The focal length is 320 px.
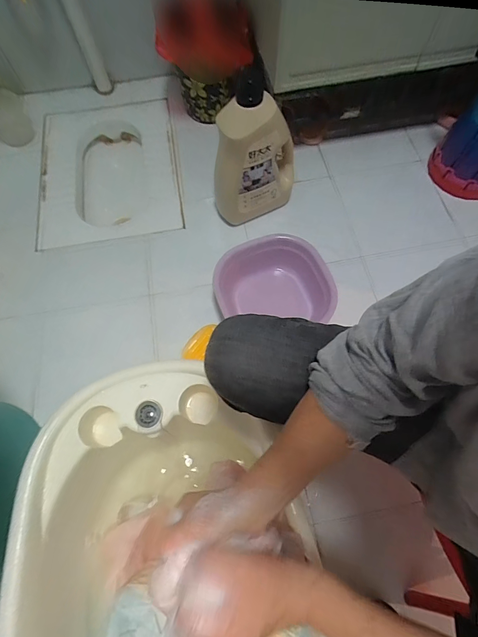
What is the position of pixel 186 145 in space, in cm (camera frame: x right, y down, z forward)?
(-16.4, -54.4, 101.8)

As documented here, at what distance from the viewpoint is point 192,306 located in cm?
85.0

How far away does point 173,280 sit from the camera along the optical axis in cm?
99.4

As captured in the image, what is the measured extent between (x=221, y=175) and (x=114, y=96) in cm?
61.2

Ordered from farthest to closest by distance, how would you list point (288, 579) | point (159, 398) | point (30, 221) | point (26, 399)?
point (30, 221), point (26, 399), point (159, 398), point (288, 579)

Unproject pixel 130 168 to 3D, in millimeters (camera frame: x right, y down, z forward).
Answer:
(-356, -495, 1065)

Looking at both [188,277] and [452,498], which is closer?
[452,498]

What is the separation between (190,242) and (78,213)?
350mm

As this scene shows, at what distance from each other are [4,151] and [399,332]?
4.185 ft

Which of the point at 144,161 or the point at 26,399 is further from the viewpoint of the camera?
the point at 144,161

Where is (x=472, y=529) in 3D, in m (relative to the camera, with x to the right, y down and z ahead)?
(0.213, 0.192, 0.295)

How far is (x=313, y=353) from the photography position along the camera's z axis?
1.160ft

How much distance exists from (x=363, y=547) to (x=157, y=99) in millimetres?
1327

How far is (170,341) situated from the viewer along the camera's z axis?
2.824 feet

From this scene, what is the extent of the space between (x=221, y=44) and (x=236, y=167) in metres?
0.28

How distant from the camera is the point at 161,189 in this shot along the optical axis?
0.99 meters

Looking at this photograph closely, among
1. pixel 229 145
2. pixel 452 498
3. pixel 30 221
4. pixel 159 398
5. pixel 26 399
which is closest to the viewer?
pixel 452 498

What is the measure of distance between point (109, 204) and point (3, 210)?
303mm

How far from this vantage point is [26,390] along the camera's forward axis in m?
0.83

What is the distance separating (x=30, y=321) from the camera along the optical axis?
84.9cm

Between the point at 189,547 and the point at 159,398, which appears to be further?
the point at 159,398

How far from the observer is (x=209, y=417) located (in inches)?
23.79

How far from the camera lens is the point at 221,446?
26.28 inches
